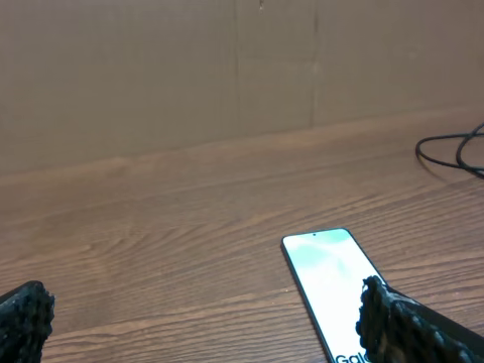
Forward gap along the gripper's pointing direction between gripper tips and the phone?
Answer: 18.2cm
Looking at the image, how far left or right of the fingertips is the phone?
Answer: 11.9cm right
